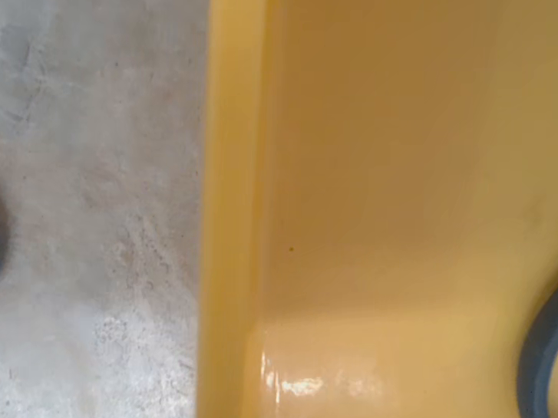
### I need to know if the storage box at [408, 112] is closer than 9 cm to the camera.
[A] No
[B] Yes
[A]

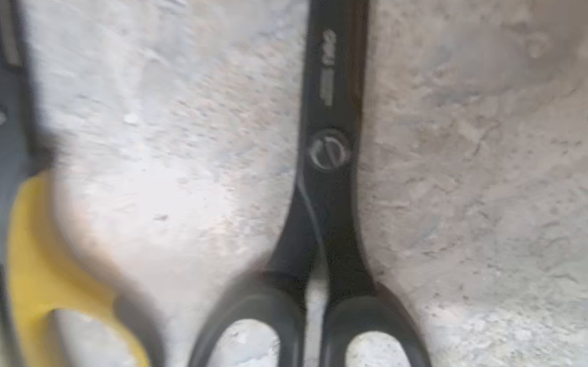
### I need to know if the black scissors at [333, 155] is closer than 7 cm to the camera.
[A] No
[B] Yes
[A]

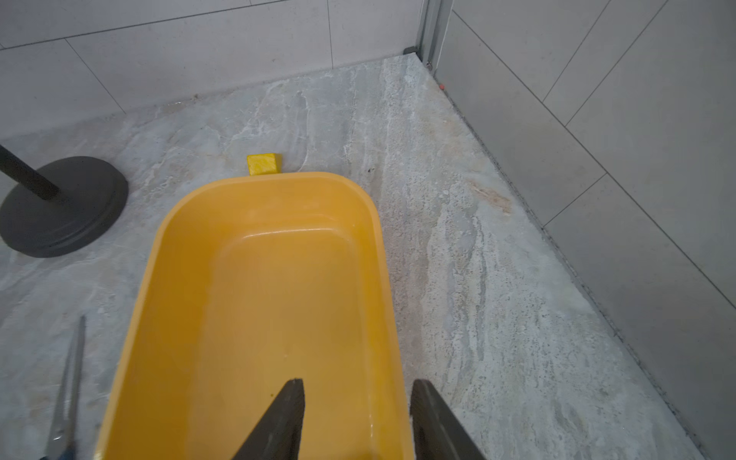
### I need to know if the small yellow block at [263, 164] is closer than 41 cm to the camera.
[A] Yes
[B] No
[A]

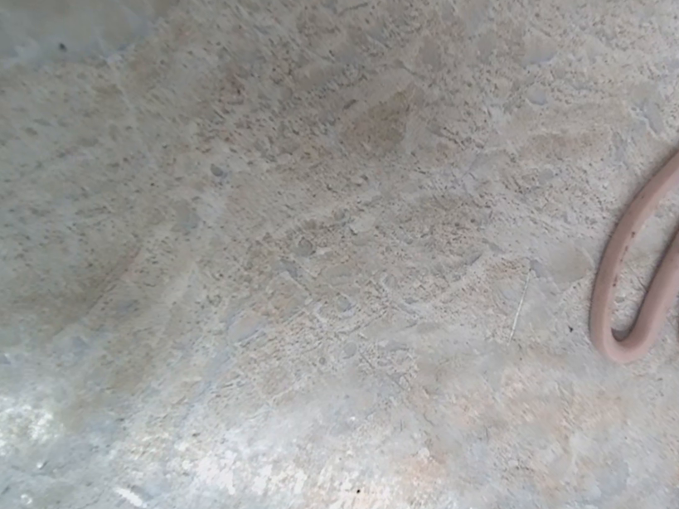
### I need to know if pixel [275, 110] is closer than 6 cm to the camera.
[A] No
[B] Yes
[A]

